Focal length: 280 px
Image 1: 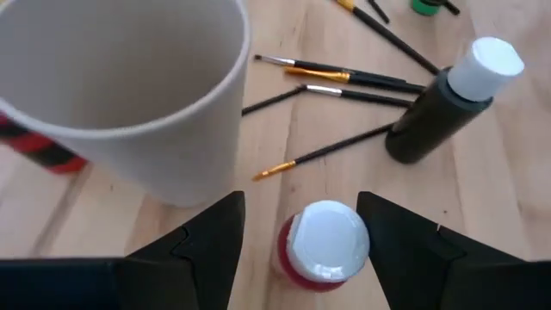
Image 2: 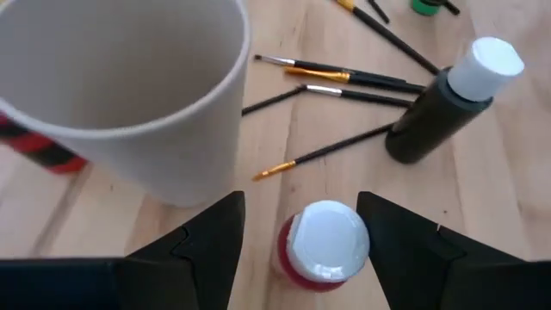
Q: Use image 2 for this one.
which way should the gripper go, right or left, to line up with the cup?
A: left
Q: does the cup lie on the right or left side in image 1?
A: left
